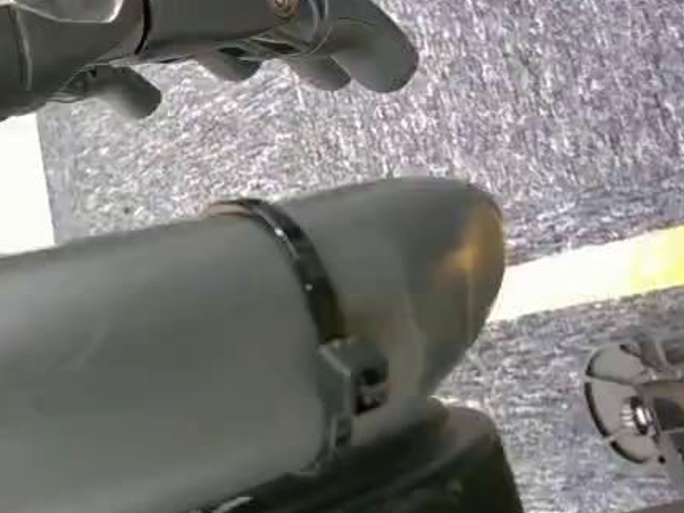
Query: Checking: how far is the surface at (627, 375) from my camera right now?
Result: 22.5 inches.
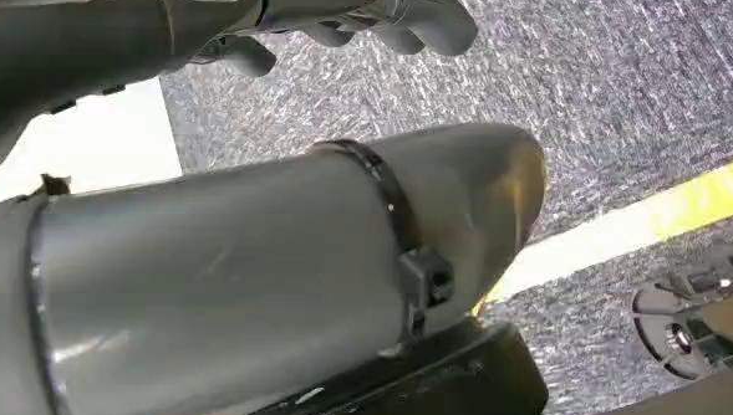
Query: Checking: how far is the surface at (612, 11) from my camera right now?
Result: 22.7 inches.
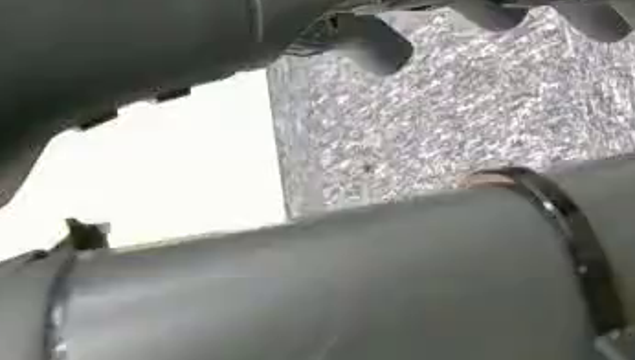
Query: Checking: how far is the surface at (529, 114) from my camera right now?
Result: 32.0 inches.
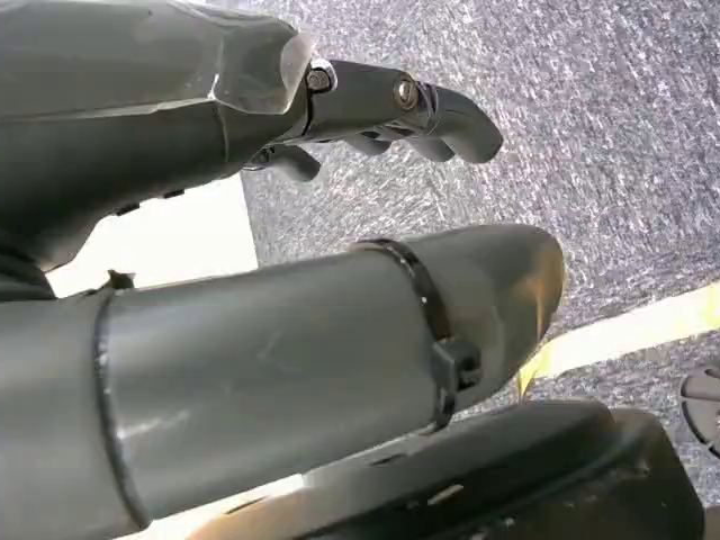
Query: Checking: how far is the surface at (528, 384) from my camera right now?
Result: 26.3 inches.
